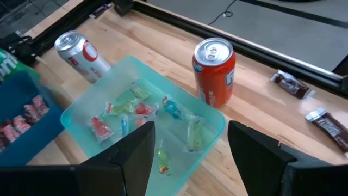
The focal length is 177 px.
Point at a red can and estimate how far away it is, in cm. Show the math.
Position in the image: (214, 71)
Edge pixels: (194, 72), (234, 72)
Apparent size = 234 - 194 = 40 px
Physical size ≈ 6.0 cm
Depth = focal length × physical size / apparent size = 177 × 6.0 / 40 = 26.6 cm
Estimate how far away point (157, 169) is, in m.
0.31
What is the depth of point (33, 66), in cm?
53.6
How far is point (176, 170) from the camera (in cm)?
30.0
